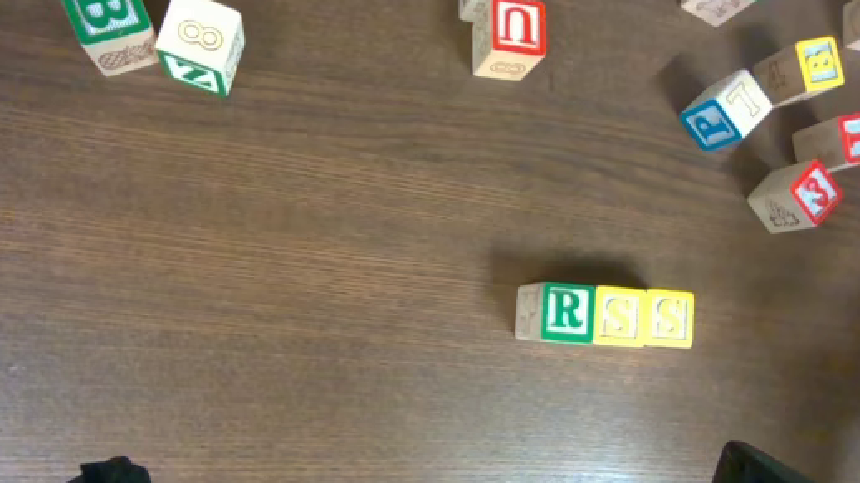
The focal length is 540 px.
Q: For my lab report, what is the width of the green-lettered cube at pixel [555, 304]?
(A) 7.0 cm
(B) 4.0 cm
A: (B) 4.0 cm
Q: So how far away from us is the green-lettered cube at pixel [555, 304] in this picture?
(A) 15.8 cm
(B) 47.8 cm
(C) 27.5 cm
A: (C) 27.5 cm
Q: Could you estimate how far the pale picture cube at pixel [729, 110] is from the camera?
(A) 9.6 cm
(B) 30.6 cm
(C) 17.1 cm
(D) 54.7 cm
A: (B) 30.6 cm
